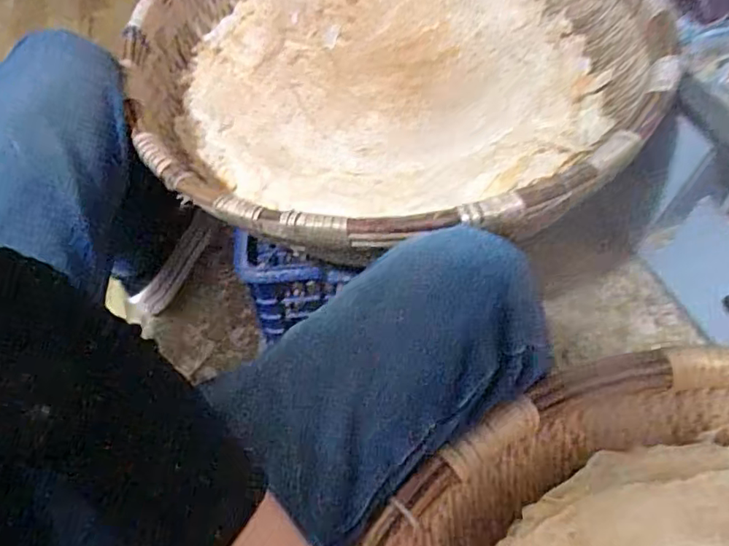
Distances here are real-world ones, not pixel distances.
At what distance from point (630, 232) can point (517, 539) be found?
0.613 meters

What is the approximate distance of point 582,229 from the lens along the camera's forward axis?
951 mm

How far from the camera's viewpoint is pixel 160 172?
595 millimetres

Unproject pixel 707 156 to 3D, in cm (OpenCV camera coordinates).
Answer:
(46.0, -15.9, 75.7)

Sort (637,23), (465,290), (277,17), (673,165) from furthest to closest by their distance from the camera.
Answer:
(277,17) → (673,165) → (637,23) → (465,290)

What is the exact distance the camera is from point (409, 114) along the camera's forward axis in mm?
838

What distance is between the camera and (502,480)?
501 mm

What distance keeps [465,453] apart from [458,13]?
0.716 m

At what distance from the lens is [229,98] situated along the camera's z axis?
0.847m

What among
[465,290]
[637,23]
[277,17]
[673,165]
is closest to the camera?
[465,290]

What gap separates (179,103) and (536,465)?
0.665m

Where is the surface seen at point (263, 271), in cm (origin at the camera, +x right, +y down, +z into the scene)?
(-13.2, -0.3, 72.3)

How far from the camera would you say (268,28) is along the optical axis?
3.024 feet

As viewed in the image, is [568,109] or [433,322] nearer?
[433,322]

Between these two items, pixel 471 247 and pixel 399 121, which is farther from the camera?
pixel 399 121

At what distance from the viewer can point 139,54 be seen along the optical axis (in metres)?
0.749

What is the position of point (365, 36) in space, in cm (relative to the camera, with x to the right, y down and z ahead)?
(0.2, -40.6, 92.1)

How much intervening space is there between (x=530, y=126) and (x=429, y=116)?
0.499ft

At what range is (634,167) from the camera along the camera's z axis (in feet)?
2.699

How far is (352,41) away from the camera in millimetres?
924

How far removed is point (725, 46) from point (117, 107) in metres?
0.749

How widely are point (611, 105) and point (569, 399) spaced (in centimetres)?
46.6
